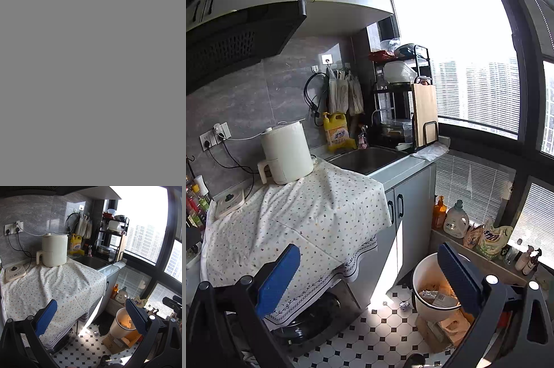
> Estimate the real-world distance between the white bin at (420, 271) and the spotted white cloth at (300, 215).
470 millimetres
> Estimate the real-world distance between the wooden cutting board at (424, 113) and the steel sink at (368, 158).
424 millimetres
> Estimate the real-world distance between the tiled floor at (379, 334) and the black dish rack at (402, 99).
1538 millimetres
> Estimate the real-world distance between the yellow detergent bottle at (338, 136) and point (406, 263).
918 millimetres
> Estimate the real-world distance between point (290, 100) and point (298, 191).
552 millimetres
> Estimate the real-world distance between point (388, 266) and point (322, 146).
816 millimetres
